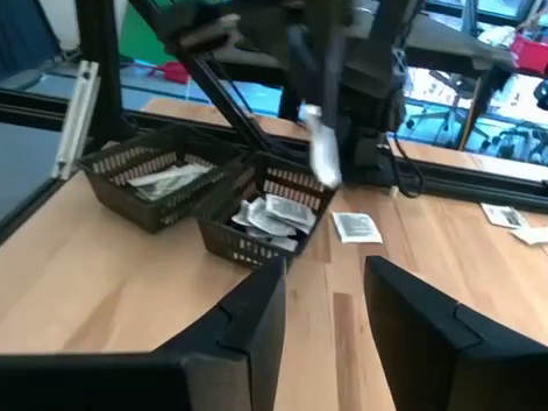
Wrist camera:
(1) whether the trays at [253, 214] is farther from the viewer than pixel [291, 56]
[1] Yes
[2] No
Solution: [1]
(2) I need the actual distance from the trays at [253, 214] to pixel [62, 18], not the on-screen one.
[1] 290.7 cm
[2] 869.5 cm
[3] 418.8 cm
[4] 603.4 cm
Solution: [1]
(3) What is the distance between the camera and pixel [237, 249]?
[1] 36.6 cm
[2] 165.3 cm
[3] 100.0 cm
[4] 60.5 cm
Solution: [1]
(4) If I'm looking through this camera, how far away is pixel [502, 162]?
[1] 39.0 cm
[2] 68.3 cm
Solution: [2]
